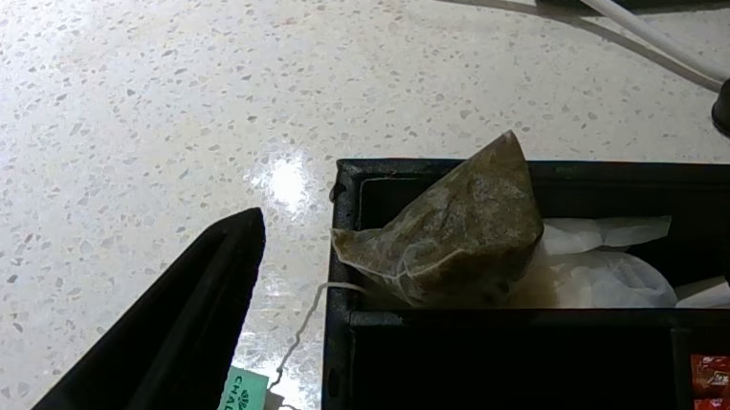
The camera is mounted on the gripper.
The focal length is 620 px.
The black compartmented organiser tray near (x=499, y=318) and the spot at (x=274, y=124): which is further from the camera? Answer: spot at (x=274, y=124)
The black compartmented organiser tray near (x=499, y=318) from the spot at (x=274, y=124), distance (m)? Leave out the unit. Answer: 0.170
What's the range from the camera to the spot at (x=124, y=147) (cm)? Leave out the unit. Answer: 28.1
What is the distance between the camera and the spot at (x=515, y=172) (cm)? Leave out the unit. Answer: 13.7
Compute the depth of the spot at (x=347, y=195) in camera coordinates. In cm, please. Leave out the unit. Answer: 15.0
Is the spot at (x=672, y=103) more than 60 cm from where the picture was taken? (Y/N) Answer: N
